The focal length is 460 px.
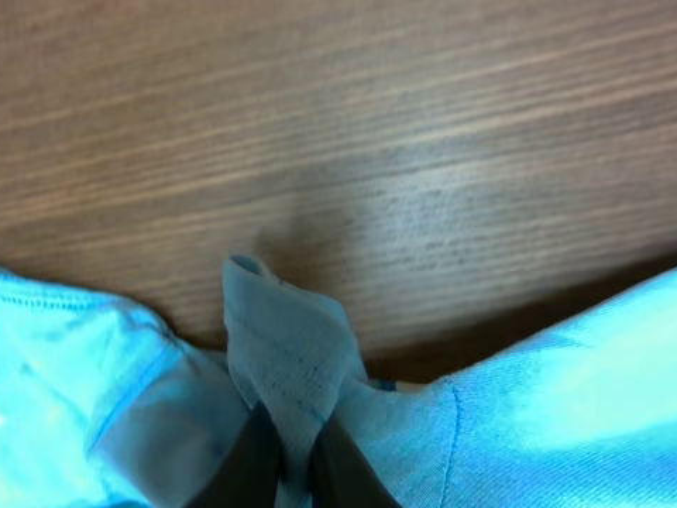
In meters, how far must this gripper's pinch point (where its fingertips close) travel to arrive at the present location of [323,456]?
0.03

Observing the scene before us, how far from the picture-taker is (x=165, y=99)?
18.6cm

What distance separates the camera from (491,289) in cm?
18.7

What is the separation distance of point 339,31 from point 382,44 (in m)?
0.02

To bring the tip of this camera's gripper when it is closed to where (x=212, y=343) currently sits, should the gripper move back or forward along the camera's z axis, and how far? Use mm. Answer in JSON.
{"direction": "forward", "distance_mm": 93}

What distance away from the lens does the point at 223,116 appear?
18.6 centimetres

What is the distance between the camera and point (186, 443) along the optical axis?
172mm

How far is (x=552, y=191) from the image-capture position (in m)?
0.19

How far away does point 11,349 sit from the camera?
0.18m

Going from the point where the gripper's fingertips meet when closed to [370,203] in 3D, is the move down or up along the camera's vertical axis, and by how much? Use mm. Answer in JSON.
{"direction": "up", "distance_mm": 54}

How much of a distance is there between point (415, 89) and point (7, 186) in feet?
0.59

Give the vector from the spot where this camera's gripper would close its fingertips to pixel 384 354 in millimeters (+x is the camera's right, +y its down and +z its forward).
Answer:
(28, 7, 93)

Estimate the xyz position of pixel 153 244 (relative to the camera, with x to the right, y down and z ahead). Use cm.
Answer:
(-7.8, -0.4, 18.8)

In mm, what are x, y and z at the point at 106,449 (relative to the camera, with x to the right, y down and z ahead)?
(-93, 79, 176)

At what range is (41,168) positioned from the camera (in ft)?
0.61

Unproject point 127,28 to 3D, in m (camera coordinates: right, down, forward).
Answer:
(-0.089, -0.095, 0.186)

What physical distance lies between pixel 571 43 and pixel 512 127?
3.9cm

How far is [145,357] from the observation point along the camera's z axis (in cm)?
18.0

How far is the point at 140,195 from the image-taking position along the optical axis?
0.19 meters

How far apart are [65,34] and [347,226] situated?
0.482 feet

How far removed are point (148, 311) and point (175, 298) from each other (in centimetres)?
1.2

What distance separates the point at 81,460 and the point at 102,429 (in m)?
0.02
